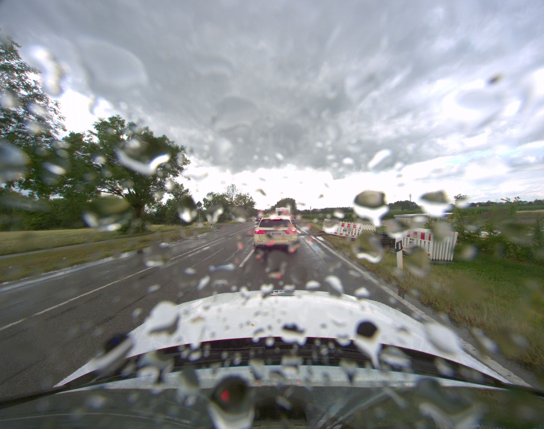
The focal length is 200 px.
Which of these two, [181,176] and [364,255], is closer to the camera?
[364,255]

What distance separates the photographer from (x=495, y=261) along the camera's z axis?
648 centimetres

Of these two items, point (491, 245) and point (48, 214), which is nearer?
point (491, 245)

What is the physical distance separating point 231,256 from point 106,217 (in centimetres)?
7818

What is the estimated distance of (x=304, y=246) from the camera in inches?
370

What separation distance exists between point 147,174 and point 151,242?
34.5 feet

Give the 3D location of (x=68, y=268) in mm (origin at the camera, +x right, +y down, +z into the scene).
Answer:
(-7376, 1962, 7259)

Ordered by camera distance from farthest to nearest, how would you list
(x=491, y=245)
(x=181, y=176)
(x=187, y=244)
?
(x=181, y=176), (x=187, y=244), (x=491, y=245)

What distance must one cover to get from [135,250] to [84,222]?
7370cm

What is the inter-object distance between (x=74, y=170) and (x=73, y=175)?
190 centimetres

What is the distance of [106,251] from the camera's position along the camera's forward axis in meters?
10.9

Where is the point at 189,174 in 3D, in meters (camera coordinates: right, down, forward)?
(-10.65, -4.77, 25.24)

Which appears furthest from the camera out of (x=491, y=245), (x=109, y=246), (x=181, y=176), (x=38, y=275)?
(x=181, y=176)

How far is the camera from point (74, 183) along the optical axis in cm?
1750

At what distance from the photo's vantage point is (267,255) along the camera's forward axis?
760 centimetres

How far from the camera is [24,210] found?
200 feet

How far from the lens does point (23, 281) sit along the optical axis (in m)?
5.66

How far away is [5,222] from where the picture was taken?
5934 cm

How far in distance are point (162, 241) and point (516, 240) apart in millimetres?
17347

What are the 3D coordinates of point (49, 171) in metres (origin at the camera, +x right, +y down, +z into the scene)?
(-13.24, -2.42, 11.92)

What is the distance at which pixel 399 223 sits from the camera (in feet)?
50.6

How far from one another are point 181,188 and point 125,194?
23.1 ft
